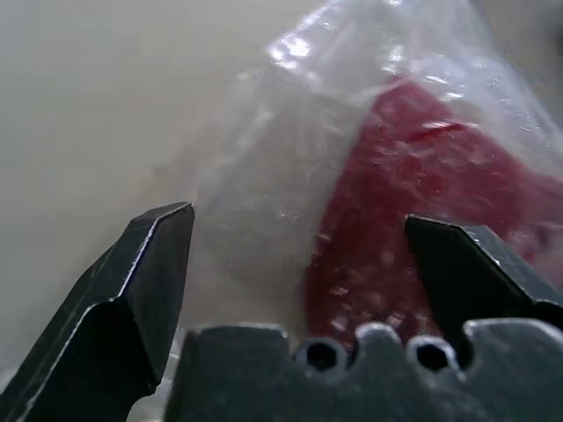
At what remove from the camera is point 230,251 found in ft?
0.371

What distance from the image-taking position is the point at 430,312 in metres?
0.091

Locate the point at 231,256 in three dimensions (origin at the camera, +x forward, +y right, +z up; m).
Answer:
(0.113, -0.015, -0.015)

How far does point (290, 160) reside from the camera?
0.116 metres

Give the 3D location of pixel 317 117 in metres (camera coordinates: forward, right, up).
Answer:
(0.119, 0.014, 0.032)

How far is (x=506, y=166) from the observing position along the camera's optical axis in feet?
0.361

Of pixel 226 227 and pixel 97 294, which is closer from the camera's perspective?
pixel 97 294

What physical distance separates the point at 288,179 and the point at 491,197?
0.206 feet

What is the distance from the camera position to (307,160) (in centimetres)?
11.6

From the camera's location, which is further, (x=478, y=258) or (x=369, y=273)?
(x=369, y=273)

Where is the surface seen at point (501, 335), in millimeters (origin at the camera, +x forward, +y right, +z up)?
(54, 35, -20)

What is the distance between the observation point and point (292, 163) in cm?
11.6

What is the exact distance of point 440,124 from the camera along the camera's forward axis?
110mm

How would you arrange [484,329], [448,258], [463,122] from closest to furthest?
[484,329], [448,258], [463,122]

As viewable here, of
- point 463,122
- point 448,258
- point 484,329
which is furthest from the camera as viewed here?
point 463,122

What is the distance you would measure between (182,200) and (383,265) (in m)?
0.067

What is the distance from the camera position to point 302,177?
116 mm

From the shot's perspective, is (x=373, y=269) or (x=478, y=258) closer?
(x=478, y=258)

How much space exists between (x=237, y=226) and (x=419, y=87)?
7.7 centimetres

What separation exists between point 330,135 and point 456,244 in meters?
0.058

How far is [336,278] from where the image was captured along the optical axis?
10.6cm

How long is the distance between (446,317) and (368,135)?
0.060 metres
